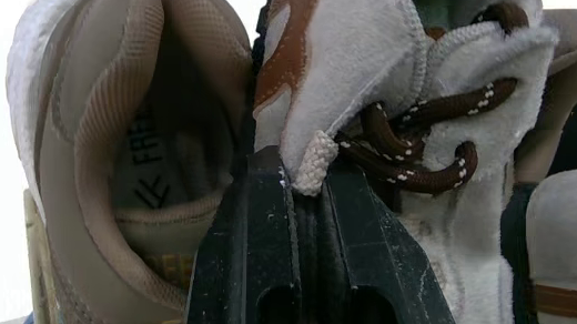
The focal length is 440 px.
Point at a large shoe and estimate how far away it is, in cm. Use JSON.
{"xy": [405, 10], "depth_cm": 7.6}
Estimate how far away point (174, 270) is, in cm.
11.2
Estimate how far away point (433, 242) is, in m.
0.088
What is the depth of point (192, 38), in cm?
10.8
